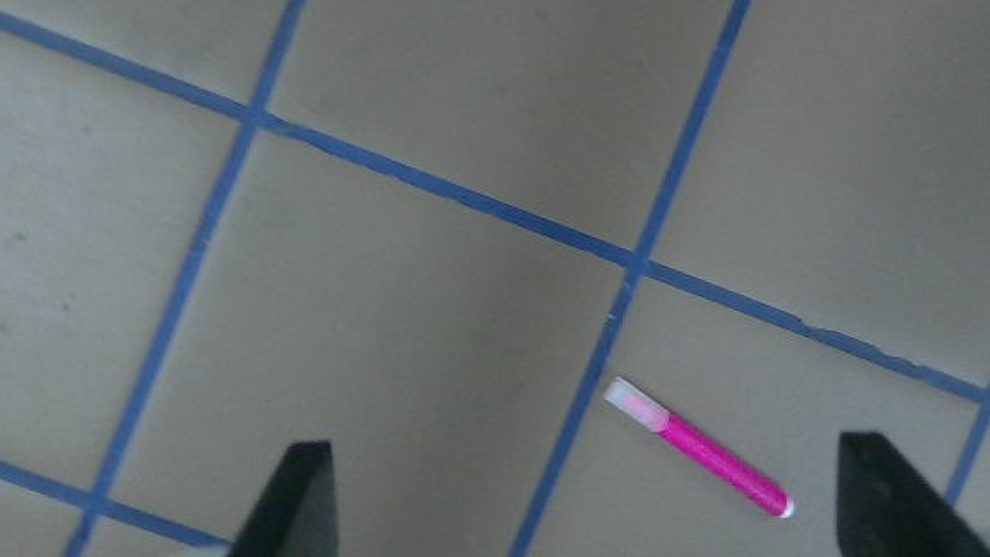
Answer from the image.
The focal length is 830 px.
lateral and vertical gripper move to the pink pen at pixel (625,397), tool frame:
right 5cm, then down 12cm
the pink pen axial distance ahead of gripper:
32cm
